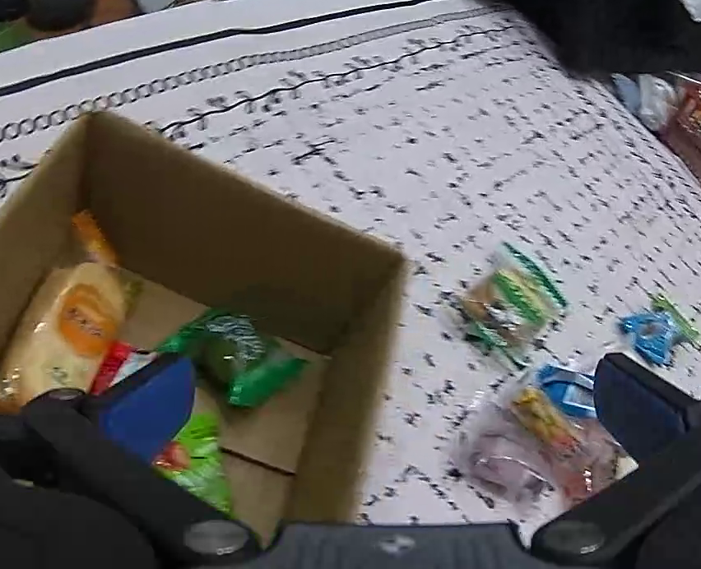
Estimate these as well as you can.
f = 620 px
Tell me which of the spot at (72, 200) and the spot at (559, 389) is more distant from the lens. spot at (559, 389)
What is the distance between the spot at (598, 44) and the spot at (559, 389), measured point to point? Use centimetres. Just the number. 43.4
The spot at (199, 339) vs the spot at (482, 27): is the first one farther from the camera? No.
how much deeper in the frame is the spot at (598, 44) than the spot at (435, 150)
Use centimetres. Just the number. 14.3
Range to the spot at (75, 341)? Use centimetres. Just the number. 23.7
